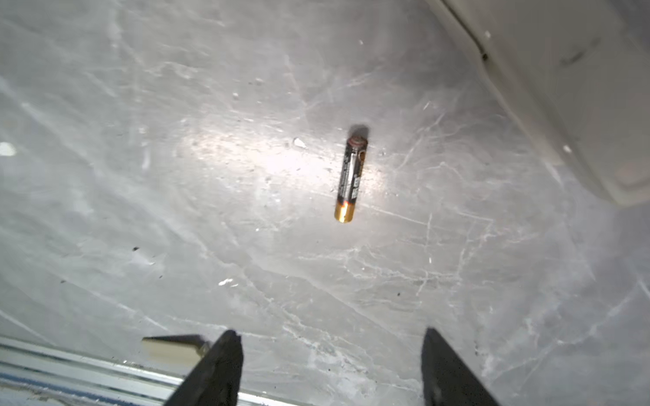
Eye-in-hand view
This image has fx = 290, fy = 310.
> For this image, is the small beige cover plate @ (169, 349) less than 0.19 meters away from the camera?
No.
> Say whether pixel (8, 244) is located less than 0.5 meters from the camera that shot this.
Yes.
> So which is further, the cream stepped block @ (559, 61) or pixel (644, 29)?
Pixel (644, 29).
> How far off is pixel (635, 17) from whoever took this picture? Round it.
Roughly 0.10 meters.
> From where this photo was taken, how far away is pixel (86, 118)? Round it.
Roughly 0.15 meters.
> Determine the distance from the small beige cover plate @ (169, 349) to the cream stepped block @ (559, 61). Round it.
Roughly 0.30 meters.
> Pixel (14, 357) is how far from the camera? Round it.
Roughly 0.29 meters.
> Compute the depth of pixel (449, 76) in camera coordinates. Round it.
Roughly 0.12 meters.
